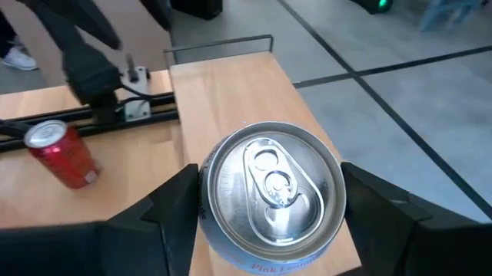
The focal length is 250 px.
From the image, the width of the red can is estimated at 6 cm.
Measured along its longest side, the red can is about 13 cm.
